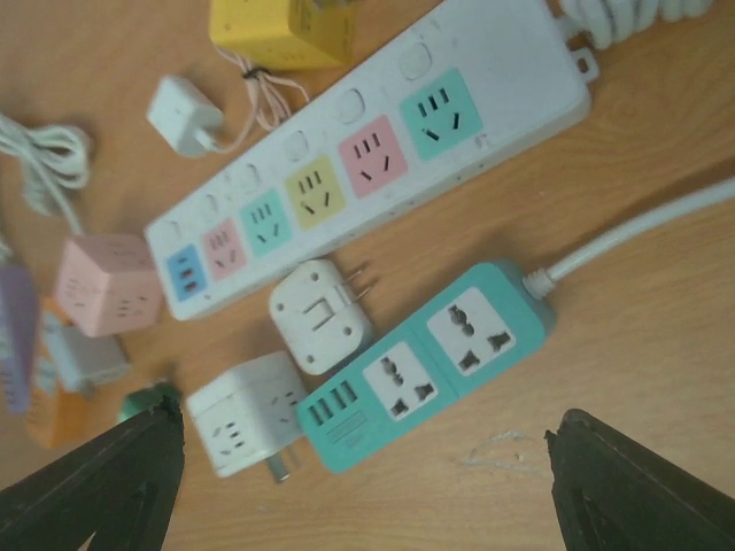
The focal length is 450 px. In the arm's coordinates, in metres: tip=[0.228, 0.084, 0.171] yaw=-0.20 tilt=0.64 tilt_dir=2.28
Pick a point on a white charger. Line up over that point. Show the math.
White charger: pixel (325, 327)
Spot straight below the gripper: (513, 326)
Gap right in the image: about -0.115 m
Gap up in the image: about -0.014 m
Image right, in the arm's axes = (cos(yaw), sin(yaw)) = (cos(-0.20), sin(-0.20)) = (0.980, -0.199)
Image up, in the arm's axes = (-sin(yaw), cos(yaw)) = (0.199, 0.980)
Move = gap right * image right + gap up * image up = -0.115 * (0.980, -0.199) + (-0.014) * (0.199, 0.980) = (-0.115, 0.009) m
New position = tip + move = (0.228, 0.084) + (-0.115, 0.009) = (0.113, 0.093) m
Length of the move = sqrt((-0.115)^2 + 0.009^2) = 0.115 m
Lined up to begin with (within 0.02 m)? 0.115 >= 0.02, so no
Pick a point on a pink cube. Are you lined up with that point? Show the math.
Pink cube: pixel (108, 287)
Spot straight below the gripper: (513, 326)
Gap right in the image: about -0.283 m
Gap up in the image: about 0.005 m
Image right, in the arm's axes = (cos(yaw), sin(yaw)) = (cos(-0.20), sin(-0.20)) = (0.980, -0.199)
Image up, in the arm's axes = (-sin(yaw), cos(yaw)) = (0.199, 0.980)
Move = gap right * image right + gap up * image up = -0.283 * (0.980, -0.199) + 0.005 * (0.199, 0.980) = (-0.276, 0.061) m
New position = tip + move = (0.228, 0.084) + (-0.276, 0.061) = (-0.048, 0.145) m
Length of the move = sqrt((-0.276)^2 + 0.061^2) = 0.283 m
Lined up (within 0.02 m)? 0.283 >= 0.02, so no
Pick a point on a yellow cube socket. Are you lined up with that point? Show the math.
Yellow cube socket: pixel (284, 35)
Spot straight below the gripper: (513, 326)
Gap right in the image: about -0.110 m
Gap up in the image: about 0.145 m
Image right, in the arm's axes = (cos(yaw), sin(yaw)) = (cos(-0.20), sin(-0.20)) = (0.980, -0.199)
Image up, in the arm's axes = (-sin(yaw), cos(yaw)) = (0.199, 0.980)
Move = gap right * image right + gap up * image up = -0.110 * (0.980, -0.199) + 0.145 * (0.199, 0.980) = (-0.079, 0.164) m
New position = tip + move = (0.228, 0.084) + (-0.079, 0.164) = (0.149, 0.248) m
Length of the move = sqrt((-0.079)^2 + 0.164^2) = 0.182 m
Lined up (within 0.02 m)? 0.182 >= 0.02, so no
